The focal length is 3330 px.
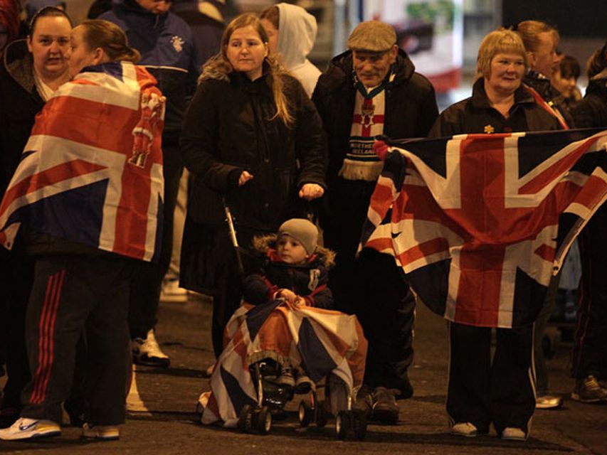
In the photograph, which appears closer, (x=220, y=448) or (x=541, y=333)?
(x=220, y=448)

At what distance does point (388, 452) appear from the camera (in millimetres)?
15446

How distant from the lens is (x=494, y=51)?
1700 cm

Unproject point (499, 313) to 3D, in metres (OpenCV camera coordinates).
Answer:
(0.96, 0.42, 16.30)

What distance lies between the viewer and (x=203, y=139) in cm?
1736

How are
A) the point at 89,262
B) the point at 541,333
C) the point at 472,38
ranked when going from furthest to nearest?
the point at 472,38, the point at 541,333, the point at 89,262

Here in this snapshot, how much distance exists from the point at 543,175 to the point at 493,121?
66 cm

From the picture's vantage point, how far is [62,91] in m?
15.1

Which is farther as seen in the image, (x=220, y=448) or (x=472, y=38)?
(x=472, y=38)

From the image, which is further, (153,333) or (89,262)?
(153,333)

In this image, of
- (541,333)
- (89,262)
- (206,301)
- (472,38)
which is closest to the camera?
(89,262)

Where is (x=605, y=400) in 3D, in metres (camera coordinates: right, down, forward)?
(1.75, 1.00, 19.32)

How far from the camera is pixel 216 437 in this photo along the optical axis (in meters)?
15.8

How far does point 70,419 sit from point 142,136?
1688 mm

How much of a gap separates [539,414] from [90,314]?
3.78 m

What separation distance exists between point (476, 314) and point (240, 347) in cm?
116

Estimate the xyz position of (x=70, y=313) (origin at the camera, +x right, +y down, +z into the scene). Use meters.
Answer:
(-1.05, 0.39, 15.04)

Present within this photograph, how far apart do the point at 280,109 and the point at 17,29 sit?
1425mm

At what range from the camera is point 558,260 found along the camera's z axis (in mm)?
16487

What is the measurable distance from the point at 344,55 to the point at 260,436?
304cm

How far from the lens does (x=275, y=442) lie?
15.6 metres

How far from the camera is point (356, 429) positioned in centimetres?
1596

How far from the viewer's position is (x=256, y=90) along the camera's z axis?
17.4 meters
